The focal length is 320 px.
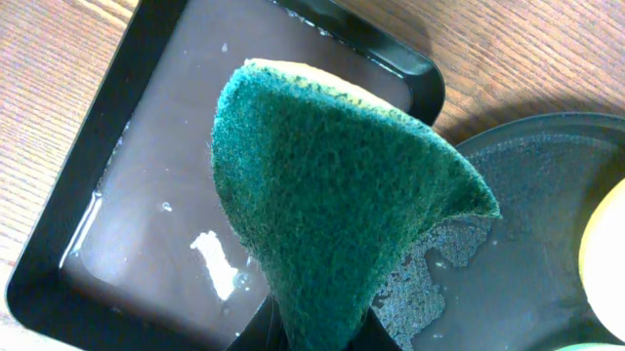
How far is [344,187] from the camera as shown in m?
0.06

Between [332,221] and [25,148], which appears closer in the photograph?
[332,221]

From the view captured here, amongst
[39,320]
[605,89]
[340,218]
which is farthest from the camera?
[605,89]

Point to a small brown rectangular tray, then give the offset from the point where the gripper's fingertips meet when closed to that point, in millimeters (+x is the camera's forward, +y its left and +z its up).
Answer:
(146, 195), offset (135, 122, 20)

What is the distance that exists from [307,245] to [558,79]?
0.917 ft

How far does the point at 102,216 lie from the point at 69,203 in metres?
0.02

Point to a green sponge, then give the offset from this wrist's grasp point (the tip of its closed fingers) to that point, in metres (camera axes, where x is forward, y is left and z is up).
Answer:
(332,195), offset (-0.033, -0.004, 0.030)

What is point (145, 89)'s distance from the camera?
22.0 centimetres

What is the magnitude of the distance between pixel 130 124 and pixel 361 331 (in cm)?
22.0

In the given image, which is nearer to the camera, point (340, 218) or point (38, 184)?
point (340, 218)

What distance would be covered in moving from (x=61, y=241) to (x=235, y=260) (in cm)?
12.2

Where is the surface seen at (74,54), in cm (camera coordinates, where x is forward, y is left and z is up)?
(21.6, 16.5, 8.4)

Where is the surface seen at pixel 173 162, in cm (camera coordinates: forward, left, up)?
(22.9, 10.2, 1.0)

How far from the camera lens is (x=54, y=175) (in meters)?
0.23

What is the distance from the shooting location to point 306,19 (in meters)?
0.22

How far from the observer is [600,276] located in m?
0.25

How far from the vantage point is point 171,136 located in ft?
0.74

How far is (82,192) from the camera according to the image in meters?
0.22

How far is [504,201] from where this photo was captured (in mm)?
253
